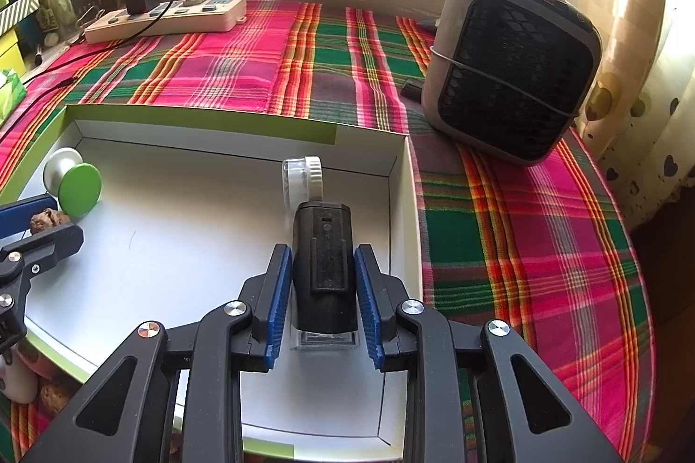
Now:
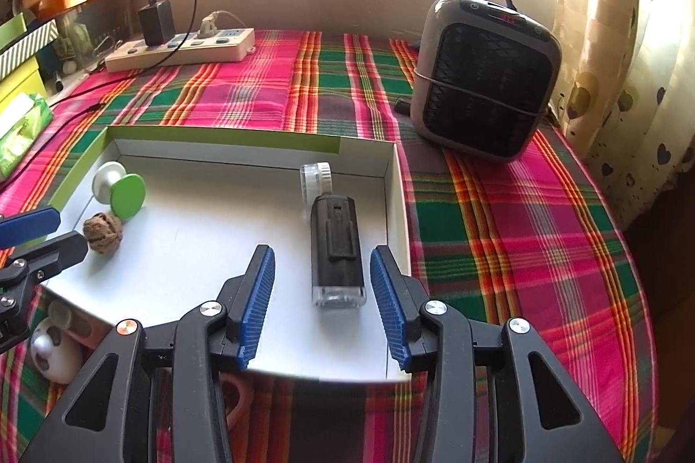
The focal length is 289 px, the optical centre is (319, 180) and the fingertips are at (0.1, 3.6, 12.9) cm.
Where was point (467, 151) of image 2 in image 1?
[485, 149]
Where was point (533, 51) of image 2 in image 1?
[573, 39]
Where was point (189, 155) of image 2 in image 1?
[158, 140]
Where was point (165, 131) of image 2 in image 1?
[132, 111]
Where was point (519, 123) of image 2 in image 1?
[549, 122]
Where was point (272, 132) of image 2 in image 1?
[255, 115]
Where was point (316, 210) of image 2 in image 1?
[300, 221]
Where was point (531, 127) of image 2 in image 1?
[563, 127]
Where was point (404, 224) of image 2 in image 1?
[416, 239]
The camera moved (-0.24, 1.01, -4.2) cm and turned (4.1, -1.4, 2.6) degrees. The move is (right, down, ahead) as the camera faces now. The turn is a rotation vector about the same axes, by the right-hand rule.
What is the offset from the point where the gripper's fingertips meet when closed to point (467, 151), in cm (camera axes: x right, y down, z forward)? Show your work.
Same point in image 1: (485, 149)
Lens distortion: too large to triangulate
Depth by eye ≈ 22.6 cm
Right of the camera ≈ 12.7 cm
Down from the camera ≈ -2.5 cm
From the fingertips = (right, down, depth) − fingertips = (12.7, -2.5, 22.6) − (0.1, 3.6, 12.9) = (12.6, -6.1, 9.7) cm
Between the fingers? no
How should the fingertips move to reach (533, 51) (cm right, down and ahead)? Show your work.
Same point in image 1: (573, 39)
Lens distortion: too large to triangulate
Depth by eye ≈ 15.0 cm
Right of the camera ≈ 15.4 cm
Down from the camera ≈ -9.3 cm
From the fingertips = (right, down, depth) − fingertips = (15.4, -9.3, 15.0) − (0.1, 3.6, 12.9) = (15.3, -12.9, 2.1) cm
Between the fingers? no
